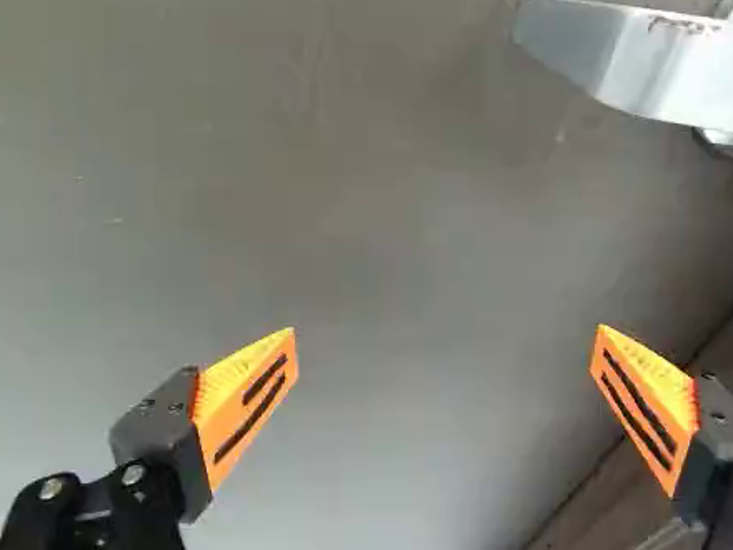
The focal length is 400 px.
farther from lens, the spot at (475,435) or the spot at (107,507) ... The spot at (475,435)
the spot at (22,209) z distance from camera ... 174 millimeters
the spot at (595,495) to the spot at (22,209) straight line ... 404 millimeters
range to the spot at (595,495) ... 312 millimeters
